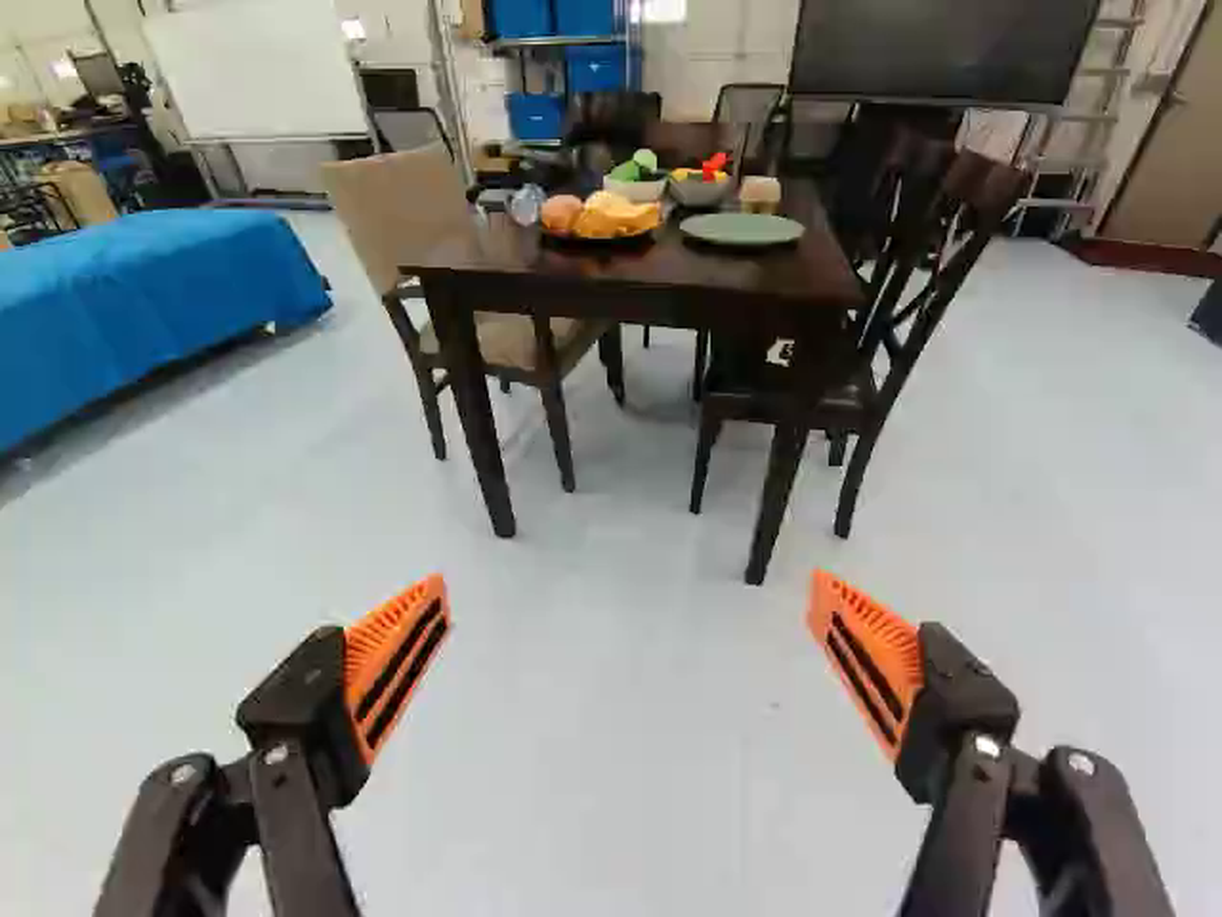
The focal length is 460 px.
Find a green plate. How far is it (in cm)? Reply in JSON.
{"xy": [749, 230], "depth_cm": 93.4}
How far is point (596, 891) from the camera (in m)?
0.699
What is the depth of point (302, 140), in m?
4.037
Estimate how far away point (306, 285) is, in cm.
216.4
